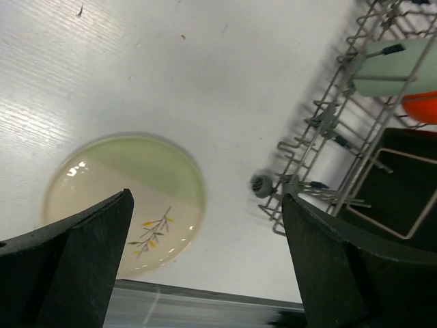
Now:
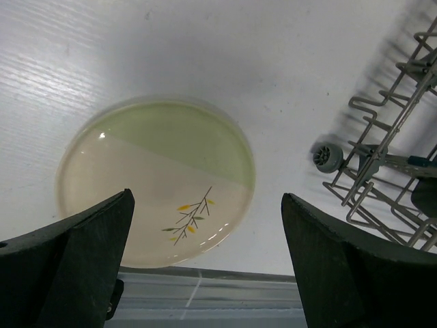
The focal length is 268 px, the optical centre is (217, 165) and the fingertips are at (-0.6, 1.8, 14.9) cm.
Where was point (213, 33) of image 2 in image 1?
[175, 92]
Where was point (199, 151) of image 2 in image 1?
[161, 177]
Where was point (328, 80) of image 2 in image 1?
[260, 129]
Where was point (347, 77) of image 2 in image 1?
[274, 127]
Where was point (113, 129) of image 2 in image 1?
[96, 156]
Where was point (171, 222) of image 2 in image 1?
[136, 236]
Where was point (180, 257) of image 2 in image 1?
[141, 269]
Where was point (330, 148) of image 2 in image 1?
[264, 179]
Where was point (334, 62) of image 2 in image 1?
[263, 116]
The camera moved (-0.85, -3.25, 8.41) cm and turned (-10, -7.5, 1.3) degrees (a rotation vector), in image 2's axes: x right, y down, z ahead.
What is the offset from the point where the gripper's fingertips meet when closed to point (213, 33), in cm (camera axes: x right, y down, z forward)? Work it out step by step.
Same point in image 1: (175, 92)
Lens distortion: small
Corrected for the turn = (175, 92) rotated by (10, 7.5, -1.3) degrees = (207, 41)
Parallax in y = 41 - 33 = 8 px, too small to triangulate
Depth ~ 23.8 cm
Right of the camera = (x - centre x) * depth / focal length = (213 - 217) * 23.8 / 268 = -0.4 cm
Down from the camera = (y - centre y) * depth / focal length = (33 - 165) * 23.8 / 268 = -11.7 cm
Offset = (right, down, depth) - fingertips = (-0.4, -11.7, 23.8) - (-0.6, 1.8, 14.9) = (0.2, -13.5, 8.9) cm
Between the fingers? no
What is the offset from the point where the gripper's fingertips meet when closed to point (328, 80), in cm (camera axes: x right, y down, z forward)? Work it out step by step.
Same point in image 1: (260, 129)
Lens distortion: small
Corrected for the turn = (260, 129) rotated by (10, 7.5, -1.3) degrees = (298, 76)
Parallax in x = 298 - 328 = -30 px
Pixels from centre = 298 - 217 = 81 px
Depth = (focal length * move right - pixels from centre * move ahead) / parallax = (268 * (-0.85) - 81 * 8.41) / (-30) = (-227.8 - 681.21) / (-30) = -909.01 / (-30) = 30.3 cm
Right of the camera = (x - centre x) * depth / focal length = (328 - 217) * 30.3 / 268 = 12.5 cm
Down from the camera = (y - centre y) * depth / focal length = (80 - 165) * 30.3 / 268 = -9.6 cm
Offset = (right, down, depth) - fingertips = (12.5, -9.6, 30.3) - (-0.6, 1.8, 14.9) = (13.1, -11.4, 15.4) cm
Between the fingers? no
